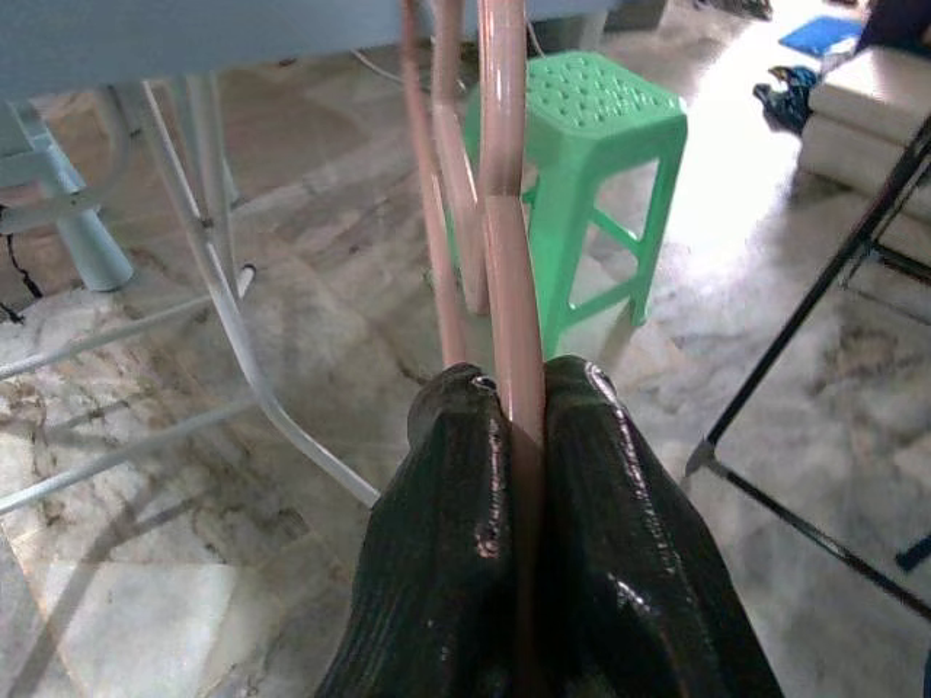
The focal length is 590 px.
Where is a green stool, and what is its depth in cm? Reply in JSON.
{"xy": [600, 122], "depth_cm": 79.4}
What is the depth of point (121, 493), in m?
0.832
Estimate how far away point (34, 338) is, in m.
1.001
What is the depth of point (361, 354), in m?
1.035
